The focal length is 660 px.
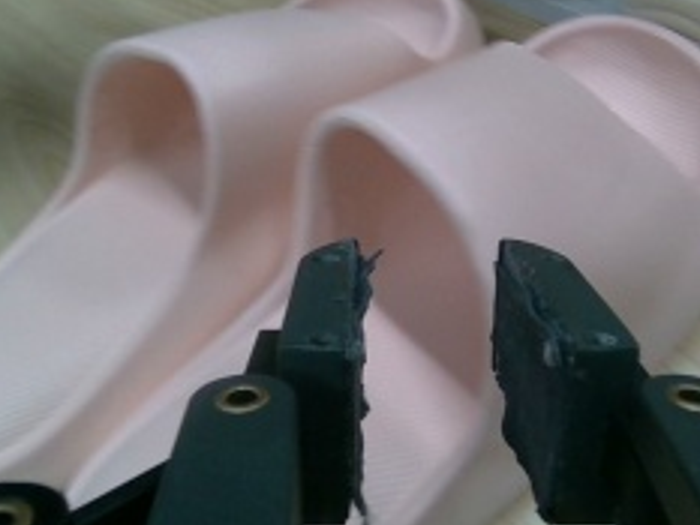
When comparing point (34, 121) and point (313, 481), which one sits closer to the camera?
point (313, 481)

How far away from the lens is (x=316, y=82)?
0.687ft

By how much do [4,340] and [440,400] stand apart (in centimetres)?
14.2

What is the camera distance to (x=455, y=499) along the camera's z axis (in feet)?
0.561

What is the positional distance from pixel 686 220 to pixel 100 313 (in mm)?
182

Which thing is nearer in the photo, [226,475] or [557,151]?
[226,475]

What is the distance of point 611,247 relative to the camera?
16.0cm

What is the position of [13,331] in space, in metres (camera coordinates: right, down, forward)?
(-0.110, 0.023, 0.218)

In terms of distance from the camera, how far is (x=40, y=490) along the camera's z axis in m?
0.062

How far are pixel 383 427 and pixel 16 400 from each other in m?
0.115

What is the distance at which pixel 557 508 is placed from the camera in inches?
3.08

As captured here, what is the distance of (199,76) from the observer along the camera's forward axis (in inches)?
7.69

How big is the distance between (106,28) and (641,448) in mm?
386

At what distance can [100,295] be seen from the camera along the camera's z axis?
0.734 ft

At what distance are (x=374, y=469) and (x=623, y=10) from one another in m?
0.198

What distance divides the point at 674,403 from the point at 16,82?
1.279 feet

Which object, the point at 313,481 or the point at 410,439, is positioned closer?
the point at 313,481

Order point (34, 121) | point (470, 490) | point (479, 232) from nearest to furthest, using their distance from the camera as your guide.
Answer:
point (479, 232) < point (470, 490) < point (34, 121)

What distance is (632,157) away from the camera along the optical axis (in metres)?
0.169

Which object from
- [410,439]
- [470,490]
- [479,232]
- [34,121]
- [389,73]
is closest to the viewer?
[479,232]

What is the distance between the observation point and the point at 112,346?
21.3 centimetres

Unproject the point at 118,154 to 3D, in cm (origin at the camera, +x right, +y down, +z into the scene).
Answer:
(-8.2, -3.9, 23.7)

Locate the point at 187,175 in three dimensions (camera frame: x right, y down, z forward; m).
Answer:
(-0.061, -0.033, 0.250)
